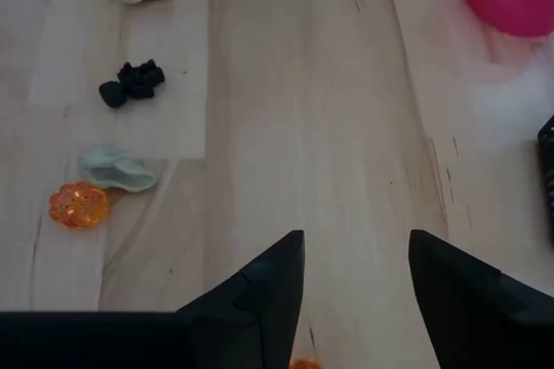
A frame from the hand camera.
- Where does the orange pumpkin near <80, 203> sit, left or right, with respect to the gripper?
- left
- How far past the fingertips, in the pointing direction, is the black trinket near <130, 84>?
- 9.8 cm
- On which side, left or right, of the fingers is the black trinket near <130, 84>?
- left
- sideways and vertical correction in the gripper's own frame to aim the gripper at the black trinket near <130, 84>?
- left: 11.9 cm / up: 4.3 cm
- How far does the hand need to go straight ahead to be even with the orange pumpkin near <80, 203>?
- 4.9 cm
